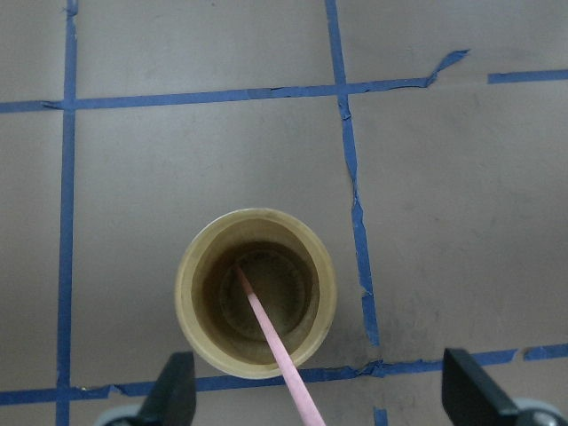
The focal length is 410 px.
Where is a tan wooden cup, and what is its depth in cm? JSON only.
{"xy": [192, 301], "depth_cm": 21.3}
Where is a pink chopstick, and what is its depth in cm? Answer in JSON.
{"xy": [266, 328], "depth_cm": 22.3}
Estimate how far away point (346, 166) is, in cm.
35.5
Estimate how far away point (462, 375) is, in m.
0.129
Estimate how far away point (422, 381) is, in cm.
32.1
